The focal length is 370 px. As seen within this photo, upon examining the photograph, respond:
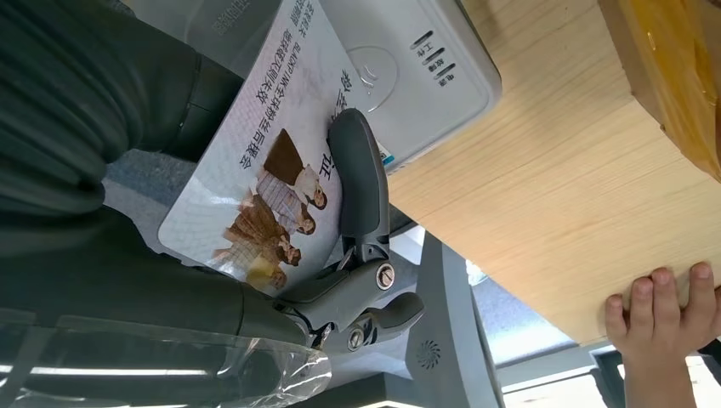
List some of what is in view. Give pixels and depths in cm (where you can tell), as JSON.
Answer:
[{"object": "white reader", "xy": [400, 76], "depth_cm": 14.0}, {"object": "card", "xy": [264, 162]}]

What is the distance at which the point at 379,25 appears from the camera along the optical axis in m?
0.125

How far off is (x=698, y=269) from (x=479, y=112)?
33.3 centimetres

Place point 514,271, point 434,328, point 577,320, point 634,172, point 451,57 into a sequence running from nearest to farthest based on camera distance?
point 451,57 → point 634,172 → point 514,271 → point 577,320 → point 434,328

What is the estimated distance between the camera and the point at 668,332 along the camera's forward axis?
37.4cm

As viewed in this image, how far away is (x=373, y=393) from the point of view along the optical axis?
3.027 meters

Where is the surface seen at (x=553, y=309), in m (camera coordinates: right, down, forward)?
(0.210, 0.109, 0.393)

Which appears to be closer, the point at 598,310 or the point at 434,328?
the point at 598,310

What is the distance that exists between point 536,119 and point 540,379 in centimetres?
363.3

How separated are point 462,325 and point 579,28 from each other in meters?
1.235

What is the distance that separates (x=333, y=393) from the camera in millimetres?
3283

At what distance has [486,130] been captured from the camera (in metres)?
0.198

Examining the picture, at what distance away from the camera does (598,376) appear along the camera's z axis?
294.5cm

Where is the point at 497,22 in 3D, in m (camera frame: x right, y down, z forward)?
(0.059, -0.079, 0.154)

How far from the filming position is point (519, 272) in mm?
323

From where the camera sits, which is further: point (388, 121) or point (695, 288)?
point (695, 288)

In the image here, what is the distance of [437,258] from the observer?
4.538ft

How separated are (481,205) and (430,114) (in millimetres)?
113
